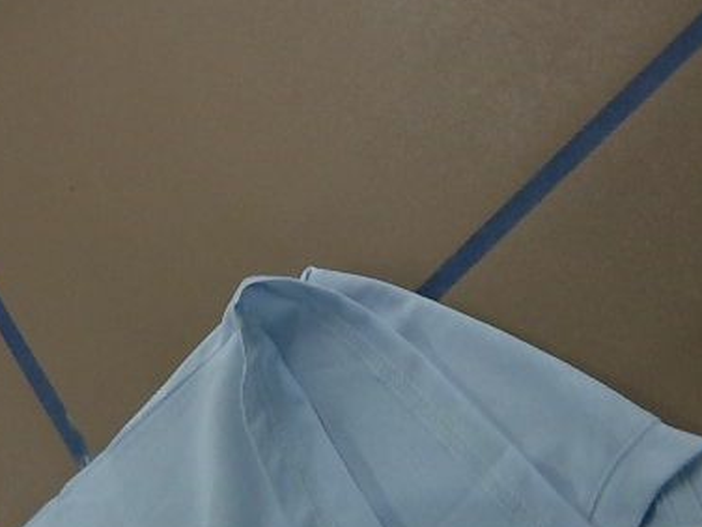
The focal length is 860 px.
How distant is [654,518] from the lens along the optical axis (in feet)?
1.000

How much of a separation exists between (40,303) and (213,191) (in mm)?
114

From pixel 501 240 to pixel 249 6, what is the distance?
0.188m

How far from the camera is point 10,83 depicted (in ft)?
1.646

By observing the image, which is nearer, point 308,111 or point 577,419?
point 577,419

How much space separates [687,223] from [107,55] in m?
0.316

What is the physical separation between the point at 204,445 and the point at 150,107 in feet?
0.593

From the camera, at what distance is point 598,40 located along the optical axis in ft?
1.185

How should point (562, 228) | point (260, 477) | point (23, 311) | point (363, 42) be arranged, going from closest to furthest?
point (562, 228), point (260, 477), point (363, 42), point (23, 311)

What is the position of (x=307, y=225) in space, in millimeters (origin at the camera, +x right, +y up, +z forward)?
(-20, 17, 390)

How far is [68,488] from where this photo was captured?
409mm

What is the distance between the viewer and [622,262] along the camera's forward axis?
0.332 meters

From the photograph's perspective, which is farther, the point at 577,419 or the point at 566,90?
the point at 566,90

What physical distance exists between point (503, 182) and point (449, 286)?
0.049 meters

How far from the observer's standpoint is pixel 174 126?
0.441m

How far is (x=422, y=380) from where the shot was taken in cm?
34.8

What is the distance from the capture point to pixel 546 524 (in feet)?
1.043

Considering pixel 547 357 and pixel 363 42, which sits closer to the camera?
pixel 547 357

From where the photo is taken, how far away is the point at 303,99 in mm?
411

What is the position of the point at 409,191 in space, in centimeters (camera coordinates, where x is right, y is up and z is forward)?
(2.5, 3.1, 37.4)

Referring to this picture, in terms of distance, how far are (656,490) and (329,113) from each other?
8.41 inches

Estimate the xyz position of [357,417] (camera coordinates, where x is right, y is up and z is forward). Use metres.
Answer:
(0.003, -0.064, 0.358)

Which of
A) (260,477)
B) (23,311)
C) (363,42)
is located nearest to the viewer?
(260,477)
